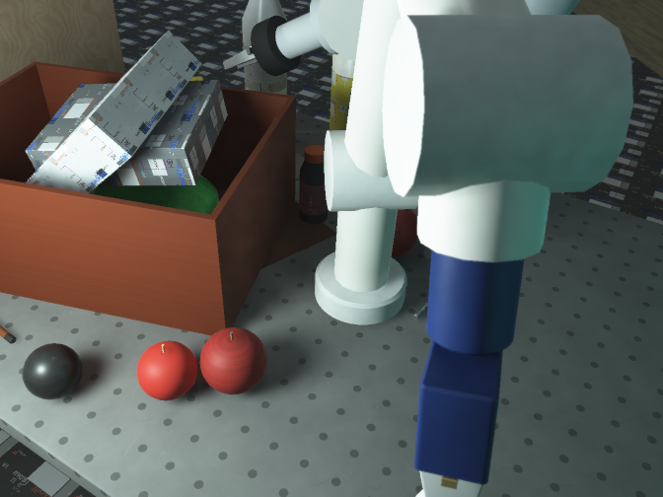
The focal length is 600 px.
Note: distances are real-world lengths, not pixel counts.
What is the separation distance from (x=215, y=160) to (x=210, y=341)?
0.373 metres

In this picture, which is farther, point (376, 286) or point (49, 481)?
point (49, 481)

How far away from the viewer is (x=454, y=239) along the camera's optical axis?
0.986 ft

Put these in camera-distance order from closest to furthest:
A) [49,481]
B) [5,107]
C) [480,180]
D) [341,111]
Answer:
[480,180], [5,107], [341,111], [49,481]

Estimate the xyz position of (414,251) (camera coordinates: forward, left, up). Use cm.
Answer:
(83.4, -11.6, -0.5)

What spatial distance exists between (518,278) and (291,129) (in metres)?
0.557

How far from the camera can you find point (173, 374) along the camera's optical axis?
59.0 centimetres

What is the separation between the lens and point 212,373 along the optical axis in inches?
23.47

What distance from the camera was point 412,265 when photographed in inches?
31.92

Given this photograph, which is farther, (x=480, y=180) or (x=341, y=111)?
(x=341, y=111)

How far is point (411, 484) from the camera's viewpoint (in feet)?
1.841

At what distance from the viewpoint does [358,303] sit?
698mm

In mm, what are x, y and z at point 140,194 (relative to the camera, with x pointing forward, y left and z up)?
(876, 281, 79)

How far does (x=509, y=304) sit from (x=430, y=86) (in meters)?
0.131

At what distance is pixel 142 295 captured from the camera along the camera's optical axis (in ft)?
2.228

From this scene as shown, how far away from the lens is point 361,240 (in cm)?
66.6

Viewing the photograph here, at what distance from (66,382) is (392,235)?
37.5 centimetres
